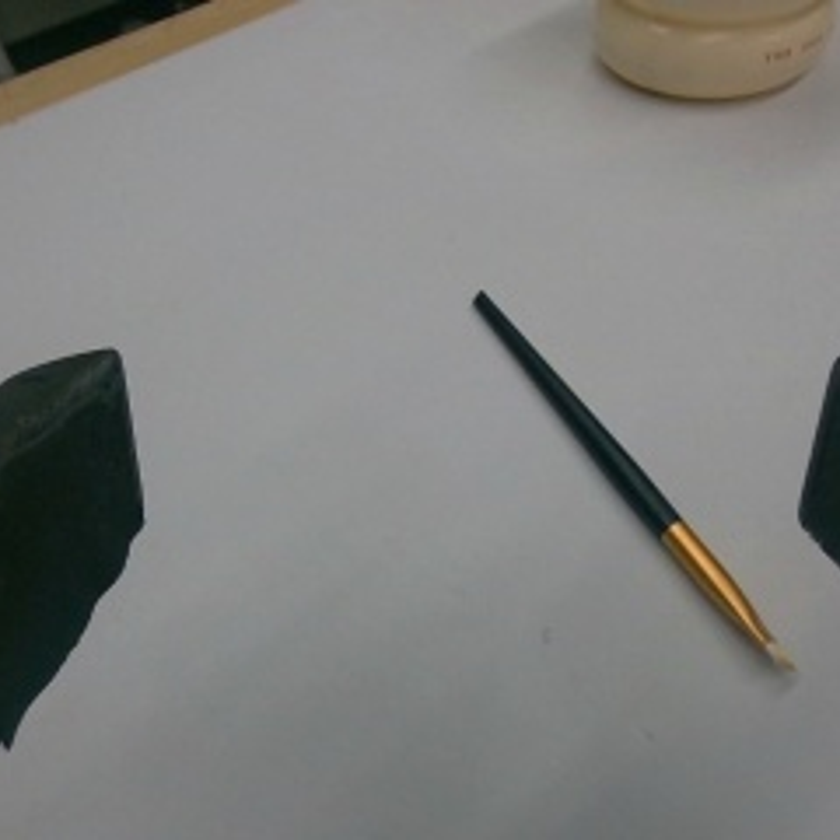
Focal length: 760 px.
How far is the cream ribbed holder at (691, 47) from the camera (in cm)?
31.8
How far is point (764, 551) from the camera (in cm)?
19.3
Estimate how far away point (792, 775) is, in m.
0.159
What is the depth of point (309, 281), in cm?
28.0
